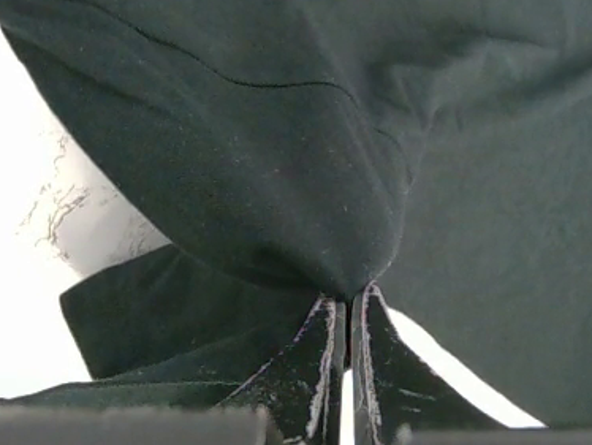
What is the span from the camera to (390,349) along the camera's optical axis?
99mm

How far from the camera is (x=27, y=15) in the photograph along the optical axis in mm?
210

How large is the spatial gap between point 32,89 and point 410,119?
168mm

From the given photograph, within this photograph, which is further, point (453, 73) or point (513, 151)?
point (513, 151)

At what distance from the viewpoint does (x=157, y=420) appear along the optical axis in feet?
0.115

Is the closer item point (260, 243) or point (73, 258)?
point (260, 243)

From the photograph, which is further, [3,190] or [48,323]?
[48,323]

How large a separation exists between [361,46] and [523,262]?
214 mm

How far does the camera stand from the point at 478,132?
355mm

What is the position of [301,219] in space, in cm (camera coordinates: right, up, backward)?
(0.2, 0.1, -19.4)

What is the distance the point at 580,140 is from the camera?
1.374 feet

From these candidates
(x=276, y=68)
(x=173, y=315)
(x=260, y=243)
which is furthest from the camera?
(x=276, y=68)

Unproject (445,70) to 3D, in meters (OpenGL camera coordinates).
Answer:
(0.077, 0.078, -0.311)

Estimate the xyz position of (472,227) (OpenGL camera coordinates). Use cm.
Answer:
(11.1, -0.3, -38.1)

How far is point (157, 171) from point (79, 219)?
0.185ft

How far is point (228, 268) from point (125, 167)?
51mm

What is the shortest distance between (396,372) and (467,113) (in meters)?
0.280

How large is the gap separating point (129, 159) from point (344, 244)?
0.257 feet

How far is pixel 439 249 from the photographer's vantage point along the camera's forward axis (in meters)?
0.371

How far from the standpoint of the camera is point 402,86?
29.8 centimetres

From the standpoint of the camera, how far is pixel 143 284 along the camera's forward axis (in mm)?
219

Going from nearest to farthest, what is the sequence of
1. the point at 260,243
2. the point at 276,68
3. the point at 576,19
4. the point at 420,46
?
the point at 260,243, the point at 276,68, the point at 420,46, the point at 576,19

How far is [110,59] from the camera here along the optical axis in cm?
21.5
